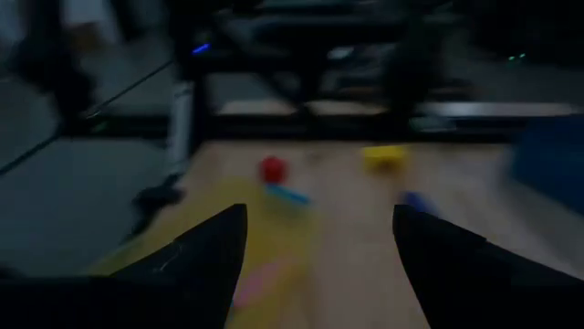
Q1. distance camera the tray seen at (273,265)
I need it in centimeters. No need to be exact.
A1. 31cm

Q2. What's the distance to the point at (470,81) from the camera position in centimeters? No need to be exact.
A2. 317cm

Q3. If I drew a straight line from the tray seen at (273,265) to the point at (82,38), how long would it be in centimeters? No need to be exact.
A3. 482cm

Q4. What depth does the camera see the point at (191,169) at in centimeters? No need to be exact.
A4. 47cm

